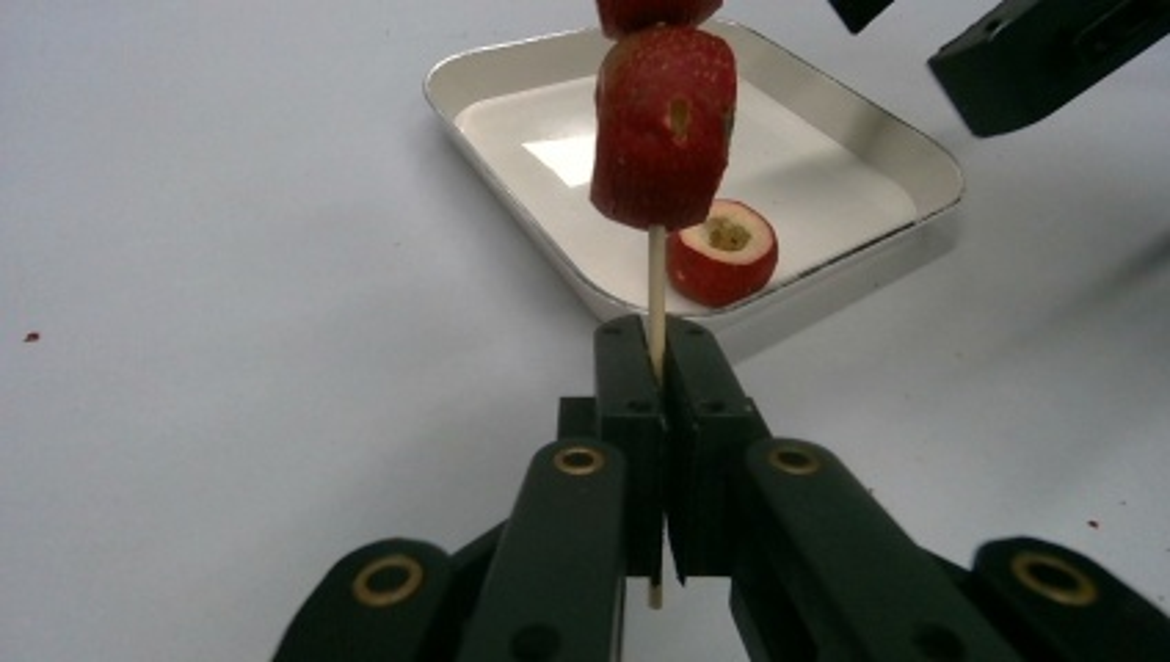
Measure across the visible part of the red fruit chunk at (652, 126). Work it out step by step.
Actual size ~ 1.6 cm
Opposite edges: (600, 124), (730, 131)
Apparent size = sqrt((730 - 600)**2 + (131 - 124)**2) = 130 px
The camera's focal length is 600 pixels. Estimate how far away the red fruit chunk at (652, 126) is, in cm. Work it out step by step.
Distance = focal length * actual size / apparent size = 600 * 1.6 / 130 = 7.4 cm
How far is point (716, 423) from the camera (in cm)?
6.5
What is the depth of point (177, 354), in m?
0.149
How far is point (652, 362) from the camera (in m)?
0.081
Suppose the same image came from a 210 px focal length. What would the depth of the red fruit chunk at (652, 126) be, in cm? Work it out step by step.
Distance = focal length * actual size / apparent size = 210 * 1.6 / 130 = 2.6 cm
